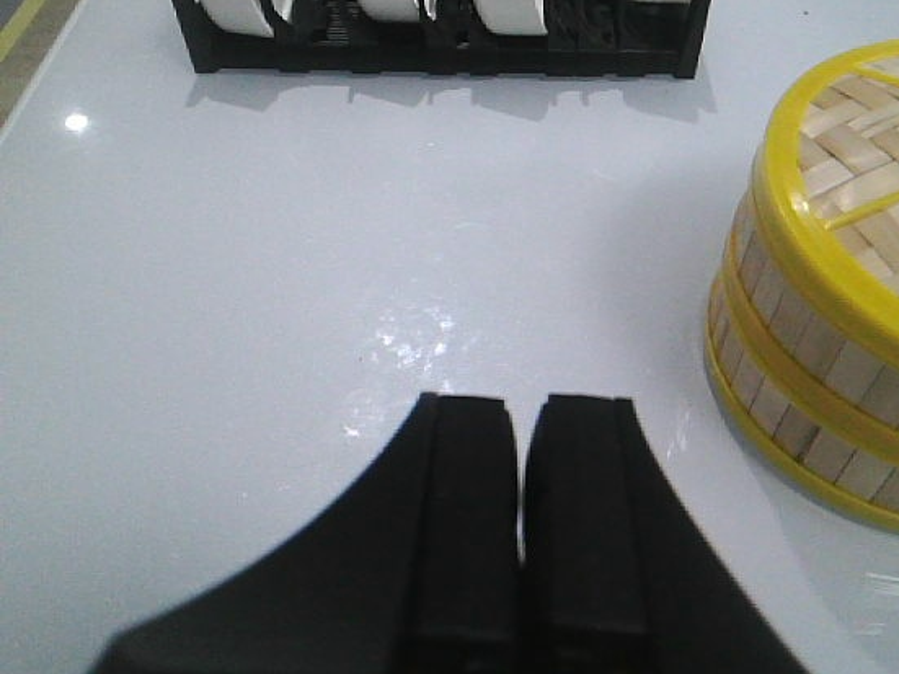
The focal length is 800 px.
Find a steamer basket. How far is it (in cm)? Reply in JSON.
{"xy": [875, 319], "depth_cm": 31.7}
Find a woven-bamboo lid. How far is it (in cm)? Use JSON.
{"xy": [898, 188], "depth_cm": 34.2}
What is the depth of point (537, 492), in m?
0.098
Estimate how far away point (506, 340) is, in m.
0.477
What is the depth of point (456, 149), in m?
0.591
